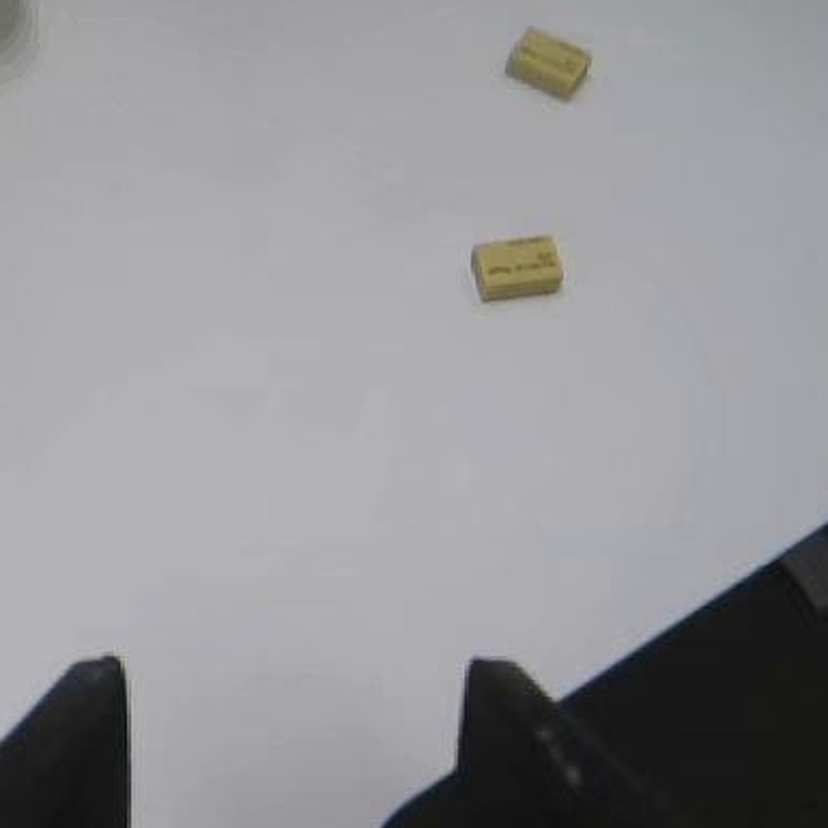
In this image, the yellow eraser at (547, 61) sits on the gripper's right.
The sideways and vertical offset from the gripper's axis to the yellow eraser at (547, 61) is 0.118 m right and 0.068 m up.
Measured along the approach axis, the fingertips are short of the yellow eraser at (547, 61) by 0.401 m.
